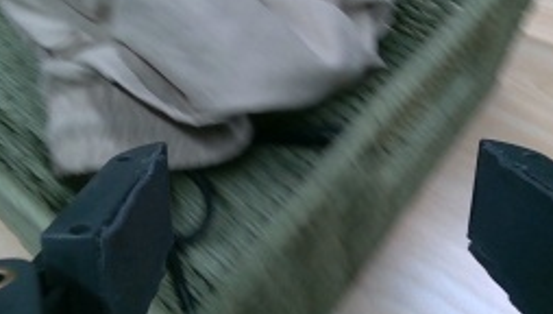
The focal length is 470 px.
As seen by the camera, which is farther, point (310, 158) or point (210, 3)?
point (310, 158)

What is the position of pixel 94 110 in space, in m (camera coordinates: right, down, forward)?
(-0.096, -0.025, 0.251)

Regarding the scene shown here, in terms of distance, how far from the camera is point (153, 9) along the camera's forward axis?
222mm

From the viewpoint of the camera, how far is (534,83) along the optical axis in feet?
0.994

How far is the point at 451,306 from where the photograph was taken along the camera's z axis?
223mm

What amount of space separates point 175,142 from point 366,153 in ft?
0.425

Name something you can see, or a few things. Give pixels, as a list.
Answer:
- dark cord (207,206)

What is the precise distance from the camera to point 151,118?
0.246m

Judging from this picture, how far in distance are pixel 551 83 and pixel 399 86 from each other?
0.208m

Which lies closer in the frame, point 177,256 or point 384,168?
point 384,168

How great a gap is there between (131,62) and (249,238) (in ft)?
0.352

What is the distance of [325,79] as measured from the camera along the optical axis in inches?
9.23

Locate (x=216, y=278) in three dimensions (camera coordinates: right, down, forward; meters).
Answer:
(-0.030, 0.060, 0.237)

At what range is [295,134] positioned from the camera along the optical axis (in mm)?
284

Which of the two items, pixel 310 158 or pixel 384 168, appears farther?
pixel 310 158

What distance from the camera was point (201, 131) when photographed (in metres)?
0.243

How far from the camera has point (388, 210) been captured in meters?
0.215

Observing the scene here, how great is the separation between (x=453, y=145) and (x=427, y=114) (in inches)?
4.03
